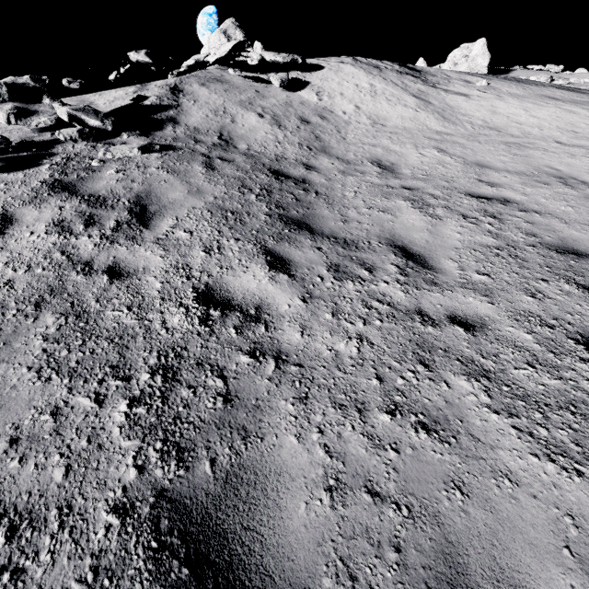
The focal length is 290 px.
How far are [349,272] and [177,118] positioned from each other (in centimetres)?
751

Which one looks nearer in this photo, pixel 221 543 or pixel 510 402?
pixel 221 543

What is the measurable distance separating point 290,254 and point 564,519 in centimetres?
351

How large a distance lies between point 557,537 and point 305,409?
5.57ft

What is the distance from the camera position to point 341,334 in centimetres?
312

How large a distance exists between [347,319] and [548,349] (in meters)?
2.02

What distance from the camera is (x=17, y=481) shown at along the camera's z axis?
1895 millimetres

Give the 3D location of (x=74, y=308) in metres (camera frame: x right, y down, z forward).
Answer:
(-2.43, 0.16, 3.25)

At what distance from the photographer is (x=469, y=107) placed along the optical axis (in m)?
12.0

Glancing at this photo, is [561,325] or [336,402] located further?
[561,325]

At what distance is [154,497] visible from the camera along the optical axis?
6.12ft

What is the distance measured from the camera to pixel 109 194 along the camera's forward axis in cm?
506

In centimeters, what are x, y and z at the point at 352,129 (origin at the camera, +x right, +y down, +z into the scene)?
(189, -543, 967)

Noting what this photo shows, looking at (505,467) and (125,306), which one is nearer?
(505,467)

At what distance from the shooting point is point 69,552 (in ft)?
5.36

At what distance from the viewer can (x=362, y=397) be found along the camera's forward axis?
8.30ft

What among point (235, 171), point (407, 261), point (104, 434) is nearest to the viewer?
point (104, 434)

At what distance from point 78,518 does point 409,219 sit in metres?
5.51

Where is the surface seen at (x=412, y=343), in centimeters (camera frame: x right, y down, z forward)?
(121, 51, 303)

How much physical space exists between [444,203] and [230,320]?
492 cm

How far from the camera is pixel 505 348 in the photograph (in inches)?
117

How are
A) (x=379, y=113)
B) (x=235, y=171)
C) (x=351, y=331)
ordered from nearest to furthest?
(x=351, y=331)
(x=235, y=171)
(x=379, y=113)

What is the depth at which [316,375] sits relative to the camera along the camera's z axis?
2.70 meters
